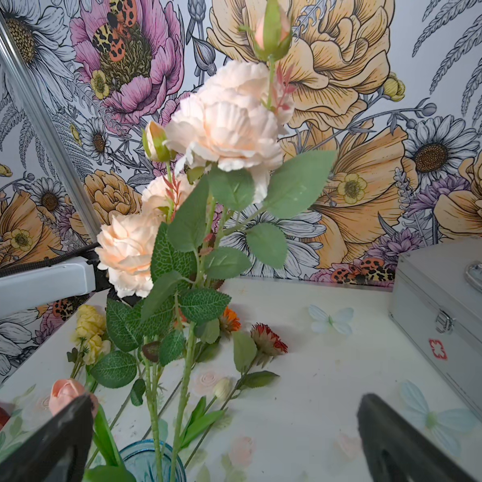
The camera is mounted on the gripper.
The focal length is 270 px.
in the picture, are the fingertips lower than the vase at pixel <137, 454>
no
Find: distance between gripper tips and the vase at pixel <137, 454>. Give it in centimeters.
roughly 25.5 cm
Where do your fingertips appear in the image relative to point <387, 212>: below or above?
below
